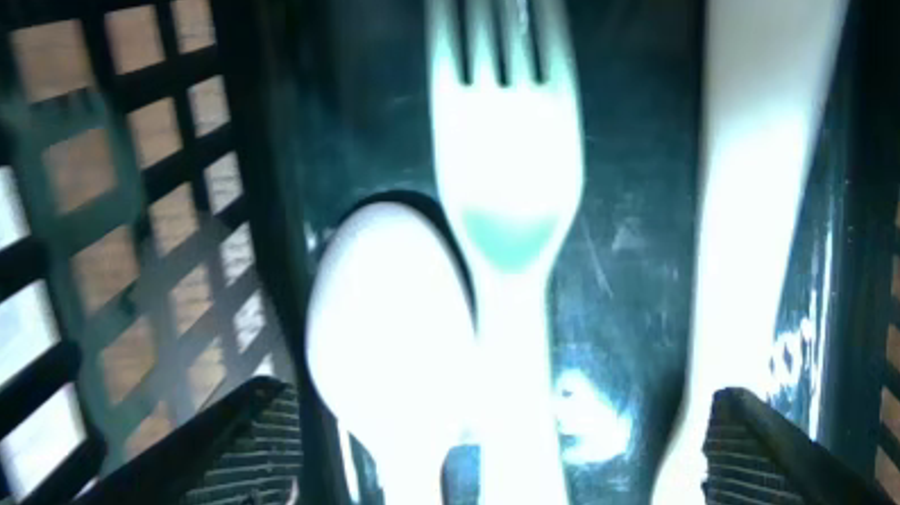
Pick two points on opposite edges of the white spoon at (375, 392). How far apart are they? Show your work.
True span: about 2.7 cm
Endpoints: (320, 392), (470, 392)
Span in the image = 470 - 320 = 150 px
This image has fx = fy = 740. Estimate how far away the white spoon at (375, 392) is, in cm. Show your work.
Distance = focal length * true span / span in the image = 740 * 2.7 / 150 = 13.3 cm
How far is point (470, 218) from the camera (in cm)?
12.8
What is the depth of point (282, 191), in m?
0.131
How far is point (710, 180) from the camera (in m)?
0.124
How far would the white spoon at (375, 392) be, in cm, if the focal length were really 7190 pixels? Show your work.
Distance = focal length * true span / span in the image = 7190 * 2.7 / 150 = 129.4 cm
